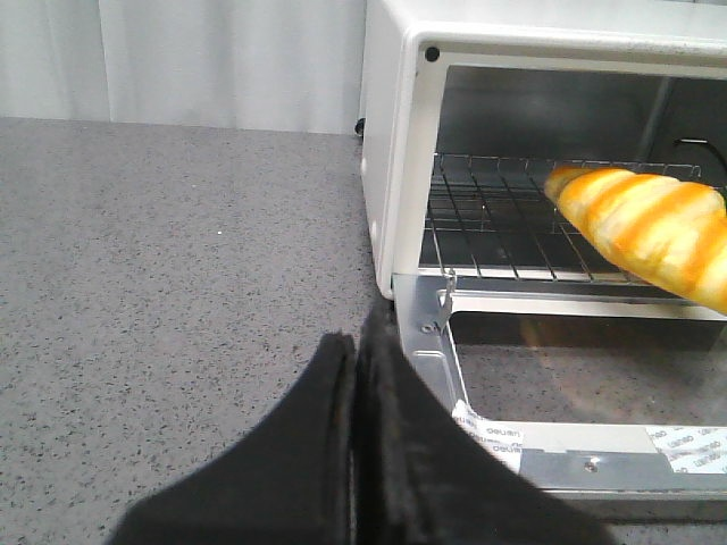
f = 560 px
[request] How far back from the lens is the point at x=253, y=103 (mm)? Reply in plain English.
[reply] About 711 mm from the camera.
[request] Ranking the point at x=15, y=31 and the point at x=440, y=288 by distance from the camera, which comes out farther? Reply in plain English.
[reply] The point at x=15, y=31 is the farther one.
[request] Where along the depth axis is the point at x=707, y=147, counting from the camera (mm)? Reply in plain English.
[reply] 525 mm or so.
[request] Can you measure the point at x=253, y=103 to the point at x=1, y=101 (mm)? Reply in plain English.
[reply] That's roughly 305 mm.
